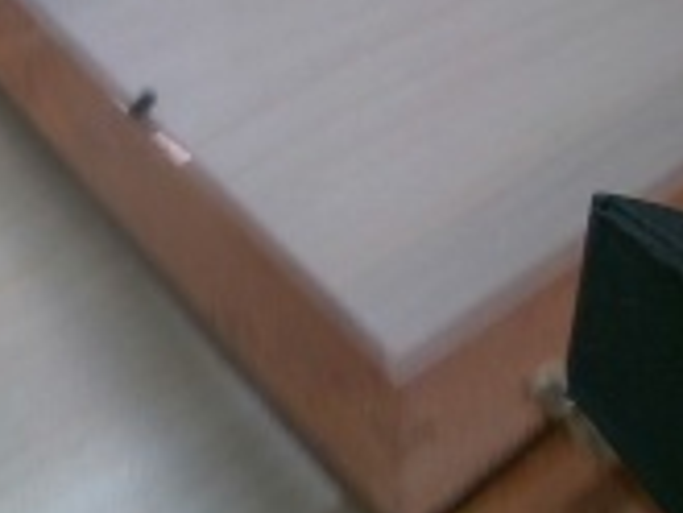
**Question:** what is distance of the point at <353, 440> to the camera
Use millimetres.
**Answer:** I'd say 147 mm.

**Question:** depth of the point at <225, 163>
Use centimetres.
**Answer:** The point at <225, 163> sits about 22.0 cm away.

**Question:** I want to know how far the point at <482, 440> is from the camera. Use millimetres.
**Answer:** 148 mm, roughly.

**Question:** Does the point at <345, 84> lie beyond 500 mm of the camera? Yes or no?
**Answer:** no

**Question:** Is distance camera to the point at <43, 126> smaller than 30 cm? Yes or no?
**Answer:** yes

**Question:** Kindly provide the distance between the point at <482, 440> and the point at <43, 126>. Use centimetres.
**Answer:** My estimate is 10.5 cm.

